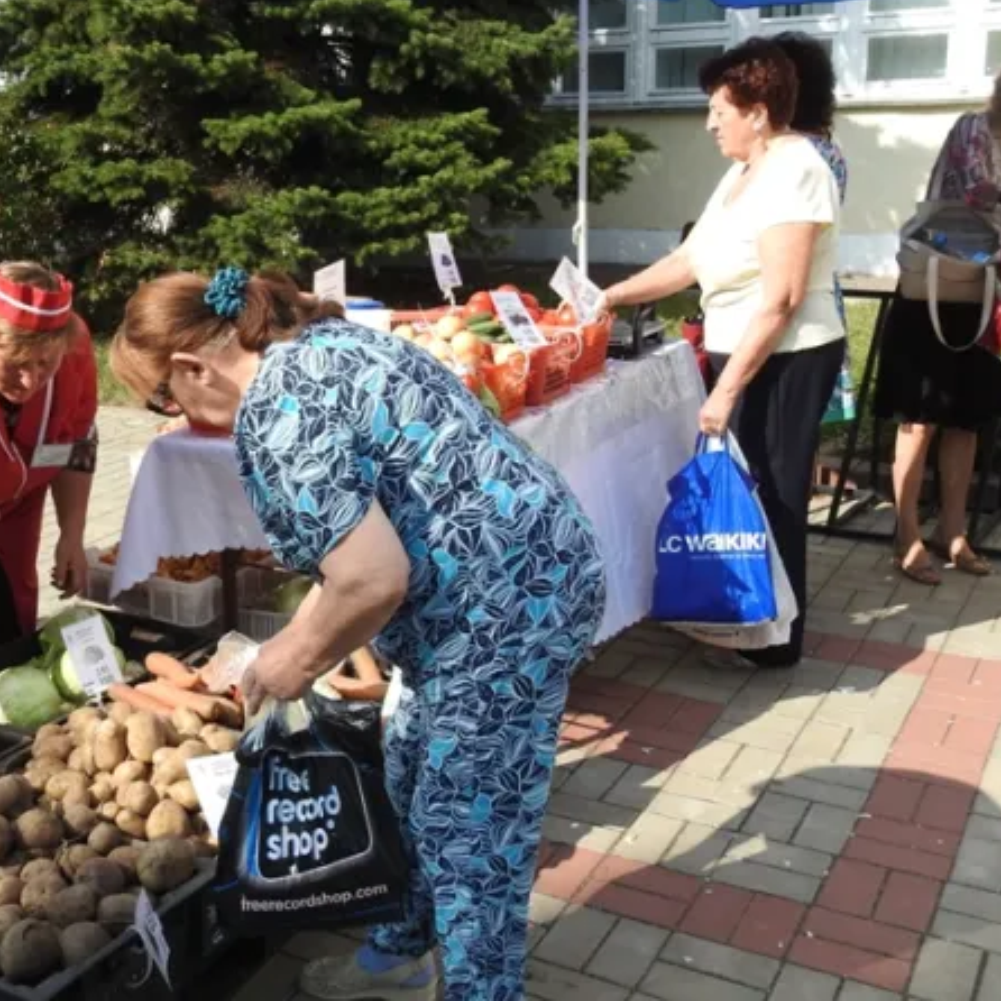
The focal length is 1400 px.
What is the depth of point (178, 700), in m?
3.255
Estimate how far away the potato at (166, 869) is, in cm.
261.9
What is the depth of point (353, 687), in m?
3.416
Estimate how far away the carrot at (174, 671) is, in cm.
342.9
